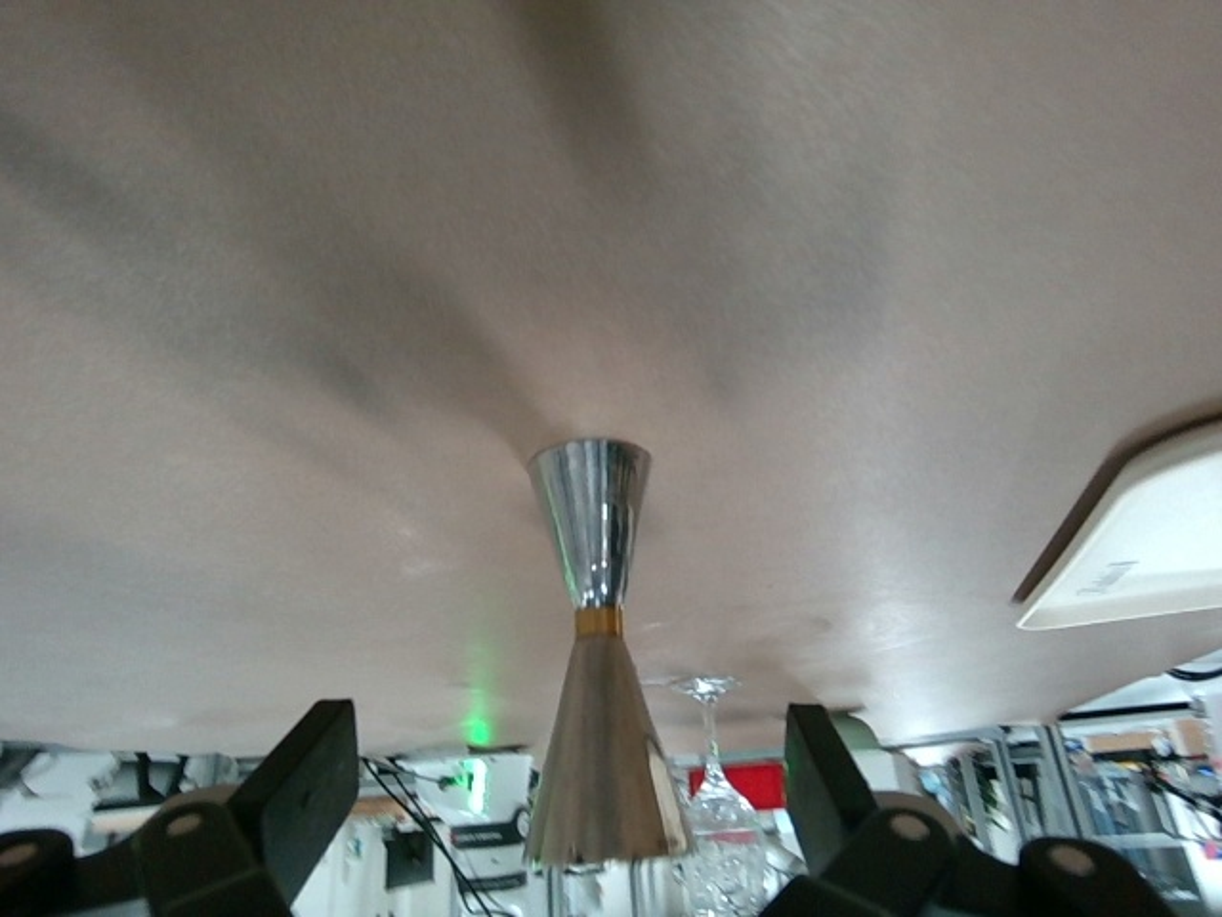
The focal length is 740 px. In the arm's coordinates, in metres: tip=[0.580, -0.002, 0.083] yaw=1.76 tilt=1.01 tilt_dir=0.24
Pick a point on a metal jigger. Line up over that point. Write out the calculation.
Metal jigger: pixel (608, 803)
Spot straight below the gripper: (549, 408)
Gap right in the picture ≈ 0.007 m
Gap up in the picture ≈ -0.029 m
Picture right, in the arm's axes = (cos(yaw), sin(yaw)) = (cos(1.76), sin(1.76)) = (-0.188, 0.982)
Picture up, in the arm's axes = (-sin(yaw), cos(yaw)) = (-0.982, -0.188)
Move = gap right × picture right + gap up × picture up = 0.007 × (-0.188, 0.982) + (-0.029) × (-0.982, -0.188) = (0.027, 0.012) m
New position = tip + move = (0.580, -0.002) + (0.027, 0.012) = (0.607, 0.010) m
Length of the move = √(0.027² + 0.012²) = 0.030 m
Lined up to begin with (within 0.02 m)? 0.030 ≥ 0.02, so no
